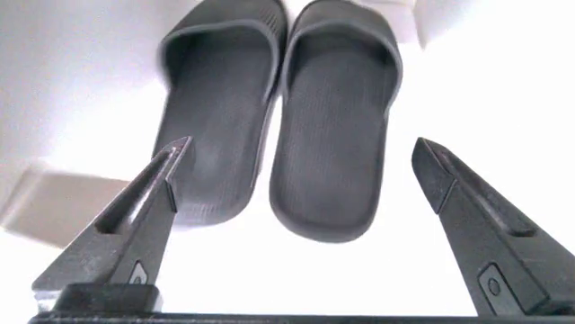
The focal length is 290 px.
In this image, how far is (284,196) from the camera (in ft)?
0.585

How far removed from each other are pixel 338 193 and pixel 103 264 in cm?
13.3

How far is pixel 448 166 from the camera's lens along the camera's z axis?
0.330 ft

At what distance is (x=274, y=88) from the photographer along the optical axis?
21.2cm

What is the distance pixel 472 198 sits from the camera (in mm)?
86

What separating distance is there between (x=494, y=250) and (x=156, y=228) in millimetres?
94

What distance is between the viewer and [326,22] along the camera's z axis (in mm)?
201

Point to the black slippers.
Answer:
[328, 135]

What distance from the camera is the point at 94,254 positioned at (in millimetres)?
67

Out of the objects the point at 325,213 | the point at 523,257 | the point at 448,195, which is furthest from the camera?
the point at 325,213

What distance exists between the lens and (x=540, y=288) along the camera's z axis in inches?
2.47

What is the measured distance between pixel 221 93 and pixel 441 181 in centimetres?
15.2

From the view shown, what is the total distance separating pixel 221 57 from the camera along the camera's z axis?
0.214 meters

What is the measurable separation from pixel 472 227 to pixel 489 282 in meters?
0.015

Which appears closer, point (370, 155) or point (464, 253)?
point (464, 253)

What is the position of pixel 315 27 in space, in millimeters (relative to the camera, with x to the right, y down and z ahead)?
(20, -92, 202)

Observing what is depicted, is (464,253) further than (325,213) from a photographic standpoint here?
No

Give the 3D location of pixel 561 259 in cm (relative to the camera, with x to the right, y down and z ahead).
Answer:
(6.5, 2.3, 6.9)
